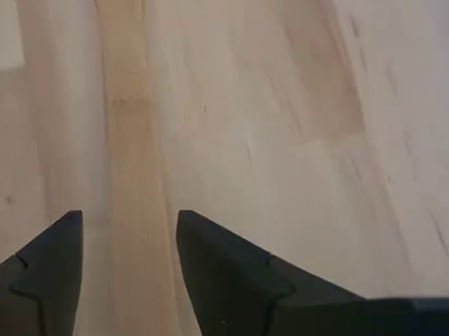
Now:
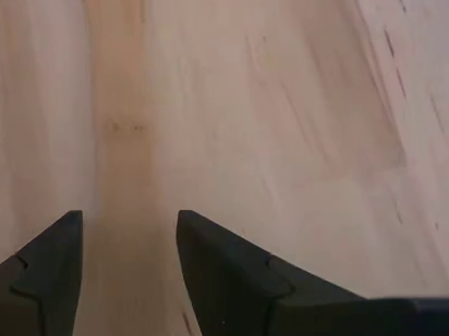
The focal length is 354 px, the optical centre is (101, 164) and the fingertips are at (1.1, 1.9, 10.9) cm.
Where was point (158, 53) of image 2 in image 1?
[157, 39]
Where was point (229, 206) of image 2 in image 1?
[218, 169]
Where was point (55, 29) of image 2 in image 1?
[69, 21]
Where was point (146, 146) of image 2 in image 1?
[148, 118]
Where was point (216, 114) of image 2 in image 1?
[206, 89]
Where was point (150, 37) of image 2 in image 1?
[150, 25]
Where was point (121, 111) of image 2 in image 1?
[126, 90]
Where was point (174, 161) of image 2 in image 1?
[172, 131]
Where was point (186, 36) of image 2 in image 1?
[181, 23]
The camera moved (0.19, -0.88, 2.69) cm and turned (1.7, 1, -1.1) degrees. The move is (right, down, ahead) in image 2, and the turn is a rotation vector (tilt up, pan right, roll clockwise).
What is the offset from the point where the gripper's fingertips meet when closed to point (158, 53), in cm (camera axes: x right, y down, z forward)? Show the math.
In image 1: (157, 39)
Lens distortion: small
With the camera's turn undone = (157, 39) rotated by (-1.7, -1, 1.1) degrees = (152, 52)
Disparity in x = 152 − 158 = -6 px, too small to triangulate
Depth by eye ≈ 13.6 cm
Right of the camera = (x − centre x) × depth ÷ focal length = (158 − 101) × 13.6 ÷ 354 = 2.2 cm
Down from the camera = (y − centre y) × depth ÷ focal length = (53 − 164) × 13.6 ÷ 354 = -4.3 cm
Offset = (right, down, depth) − fingertips = (2.2, -4.3, 13.6) − (1.1, 1.9, 10.9) = (1.1, -6.2, 2.7) cm
Would closing now pinch that exact spot? no
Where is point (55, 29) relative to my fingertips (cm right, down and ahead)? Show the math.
In image 1: (69, 21)
Lens distortion: small
With the camera's turn undone = (69, 21) rotated by (-1.7, -1, 1.1) degrees = (66, 32)
Disparity in x = 66 − 55 = 11 px
Pixels from centre = 66 − 101 = -35 px
Depth = (focal length × move right − pixels from centre × move ahead) ÷ disparity = (354 × 0.19 − (-35) × 2.69) ÷ 11 = (67.26 − (-94.15)) ÷ 11 = 161.41 ÷ 11 = 14.7 cm
Right of the camera = (x − centre x) × depth ÷ focal length = (55 − 101) × 14.7 ÷ 354 = -1.9 cm
Down from the camera = (y − centre y) × depth ÷ focal length = (29 − 164) × 14.7 ÷ 354 = -5.6 cm
Offset = (right, down, depth) − fingertips = (-1.9, -5.6, 14.7) − (1.1, 1.9, 10.9) = (-3.0, -7.5, 3.8) cm
Would closing now pinch that exact spot? no
